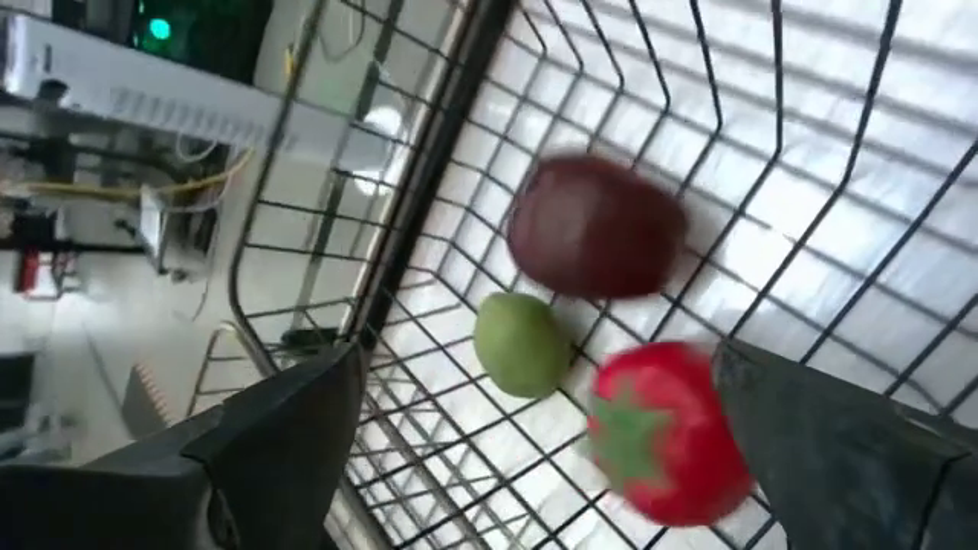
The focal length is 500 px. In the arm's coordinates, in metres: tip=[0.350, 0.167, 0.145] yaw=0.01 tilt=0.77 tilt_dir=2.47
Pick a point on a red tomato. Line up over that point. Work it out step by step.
Red tomato: at (670, 436)
Spot straight below the gripper: (674, 351)
Offset right in the picture ≈ 0.001 m
Offset up in the picture ≈ -0.029 m
Picture right, in the arm's axes = (cos(yaw), sin(yaw)) = (cos(0.01), sin(0.01)) = (1.000, 0.010)
Picture up, in the arm's axes = (-sin(yaw), cos(yaw)) = (-0.010, 1.000)
Move = offset right * picture right + offset up * picture up = 0.001 * (1.000, 0.010) + (-0.029) * (-0.010, 1.000) = (0.001, -0.029) m
New position = tip + move = (0.350, 0.167) + (0.001, -0.029) = (0.351, 0.138) m
Distance to move = sqrt(0.001^2 + (-0.029)^2) = 0.029 m
Lined up to begin with (within 0.02 m)? 0.029 >= 0.02, so no
